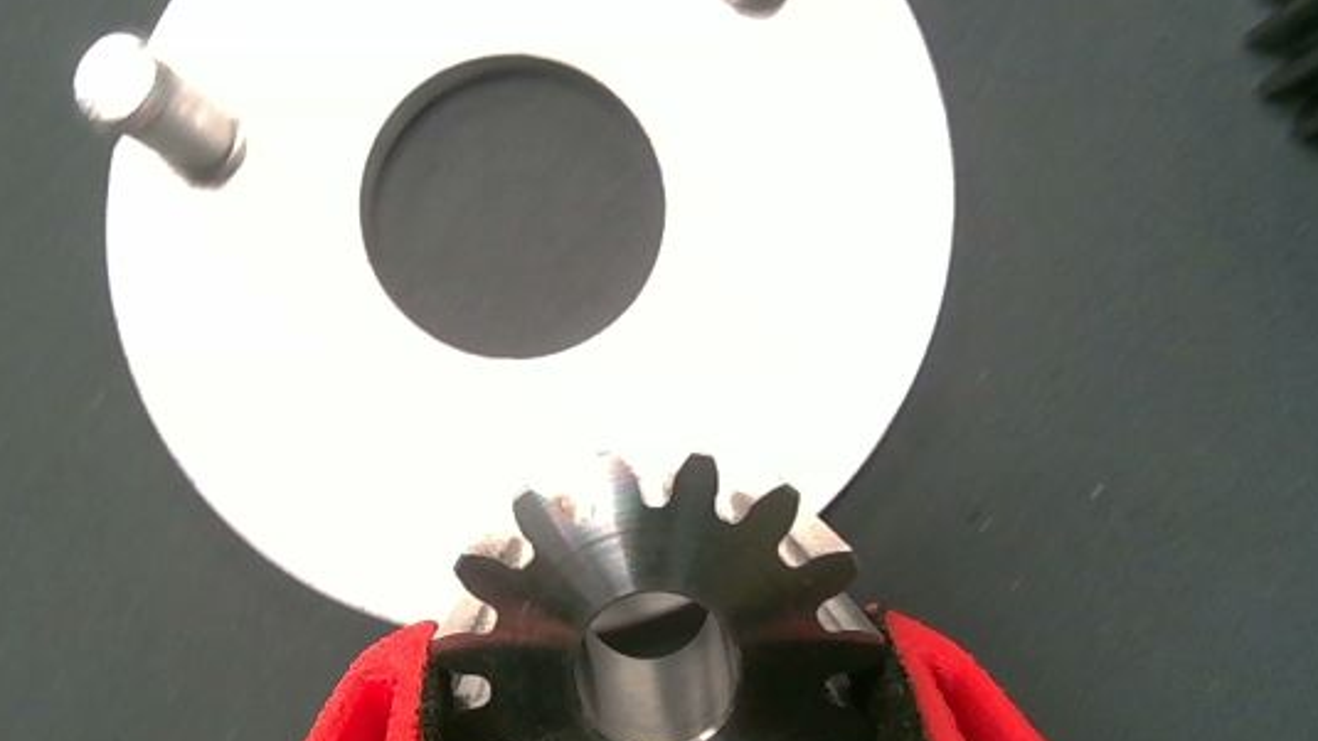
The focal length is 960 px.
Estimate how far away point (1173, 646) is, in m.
0.144
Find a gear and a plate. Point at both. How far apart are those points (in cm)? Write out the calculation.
Gear: at (656, 658), depth ≈ 9.9 cm
Plate: at (267, 441), depth ≈ 15.0 cm
Gap across the image ≈ 6.1 cm
Depth gap = 15.0 - 9.9 = 5.1 cm
Total distance = sqrt(gap across the image^2 + depth gap^2) = sqrt(6.1^2 + 5.1^2) = 8.0 cm
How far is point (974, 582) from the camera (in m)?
0.147
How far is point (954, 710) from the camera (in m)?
0.080
